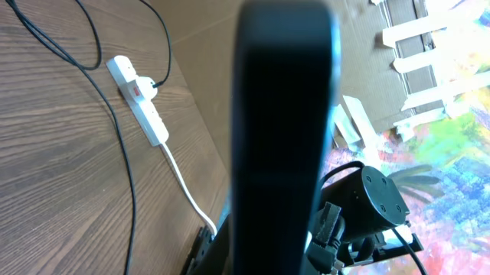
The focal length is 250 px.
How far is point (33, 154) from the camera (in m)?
0.303
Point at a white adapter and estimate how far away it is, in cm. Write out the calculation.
Location: (135, 85)
Endpoints: (119, 56), (167, 138)
Apparent size = sqrt((167 - 119)**2 + (138 - 56)**2) = 95 px
True size ~ 20.4 cm
Depth = focal length * true size / apparent size = 250 * 20.4 / 95 = 53.7 cm
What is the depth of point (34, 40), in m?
0.363
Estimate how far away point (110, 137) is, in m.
0.444
